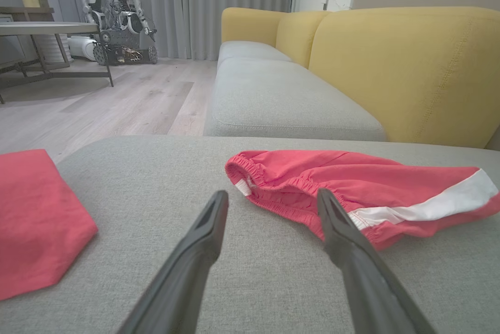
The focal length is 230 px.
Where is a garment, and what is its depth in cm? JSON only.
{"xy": [402, 200], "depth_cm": 24.0}
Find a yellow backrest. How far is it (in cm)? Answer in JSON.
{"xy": [430, 64], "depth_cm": 60.0}
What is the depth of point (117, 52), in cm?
255.3
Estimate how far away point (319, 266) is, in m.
0.221
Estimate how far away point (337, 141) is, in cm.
48.7
